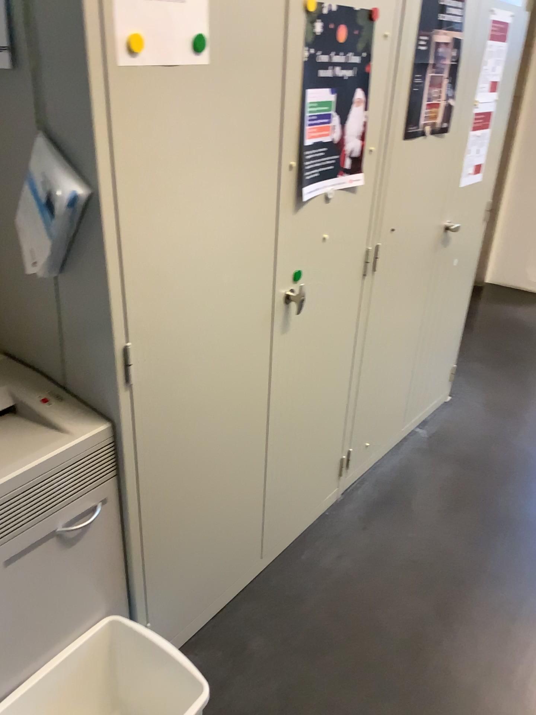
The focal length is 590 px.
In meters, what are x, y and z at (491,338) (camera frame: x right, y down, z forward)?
(1.42, -0.07, 3.76)

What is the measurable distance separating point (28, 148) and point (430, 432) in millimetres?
2151

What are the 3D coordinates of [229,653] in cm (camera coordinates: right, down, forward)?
(-11, 86, 168)

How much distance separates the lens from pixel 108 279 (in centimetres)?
109

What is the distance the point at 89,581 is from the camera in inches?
52.1

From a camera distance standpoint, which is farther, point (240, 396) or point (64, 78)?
point (240, 396)

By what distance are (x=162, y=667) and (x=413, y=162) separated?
164cm

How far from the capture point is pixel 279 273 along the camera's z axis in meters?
1.52

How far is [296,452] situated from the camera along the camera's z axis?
1.92 m

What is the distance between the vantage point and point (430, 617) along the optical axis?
5.93 ft

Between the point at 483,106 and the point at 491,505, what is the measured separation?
1551 millimetres

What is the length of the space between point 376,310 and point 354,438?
514mm

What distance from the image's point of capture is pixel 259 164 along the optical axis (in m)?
1.33

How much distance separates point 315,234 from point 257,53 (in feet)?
1.66

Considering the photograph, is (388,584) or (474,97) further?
(474,97)

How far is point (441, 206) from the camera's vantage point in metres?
2.24

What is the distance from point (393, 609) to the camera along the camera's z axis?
6.00 ft

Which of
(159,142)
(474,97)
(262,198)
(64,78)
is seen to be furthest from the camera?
(474,97)

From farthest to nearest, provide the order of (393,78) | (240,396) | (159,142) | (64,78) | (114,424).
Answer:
(393,78)
(240,396)
(114,424)
(159,142)
(64,78)

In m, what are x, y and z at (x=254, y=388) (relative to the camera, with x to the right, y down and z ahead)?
(-0.03, 0.10, 1.60)

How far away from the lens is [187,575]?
1619 millimetres

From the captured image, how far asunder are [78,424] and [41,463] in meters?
0.13

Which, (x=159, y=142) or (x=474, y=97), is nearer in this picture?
(x=159, y=142)
